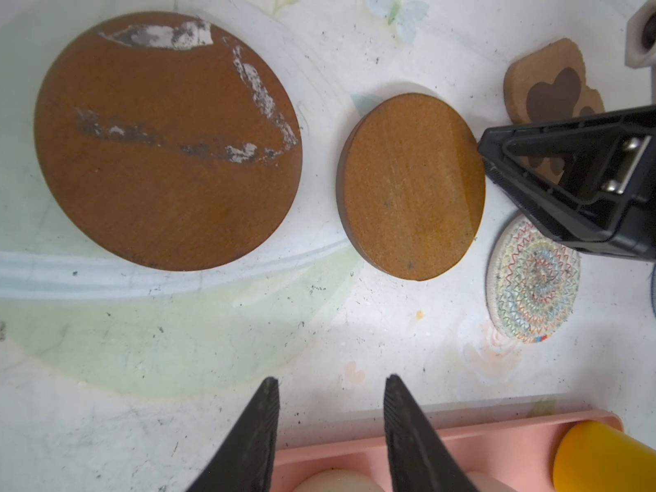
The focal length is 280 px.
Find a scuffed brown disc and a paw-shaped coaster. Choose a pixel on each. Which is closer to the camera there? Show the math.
Scuffed brown disc: at (166, 127), depth ≈ 12.5 cm
Paw-shaped coaster: at (549, 93), depth ≈ 21.9 cm
Comparison: 12.5 < 21.9
Closer: scuffed brown disc
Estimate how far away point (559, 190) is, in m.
0.15
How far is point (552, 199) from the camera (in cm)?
15.4
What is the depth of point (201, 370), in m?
0.15
